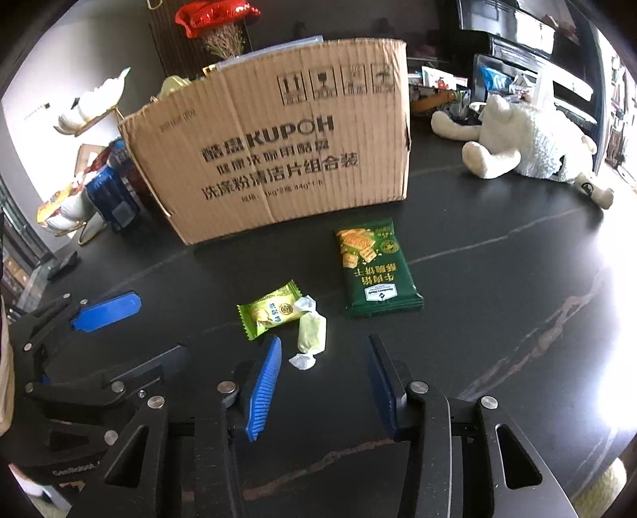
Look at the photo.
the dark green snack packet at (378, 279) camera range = 165 millimetres
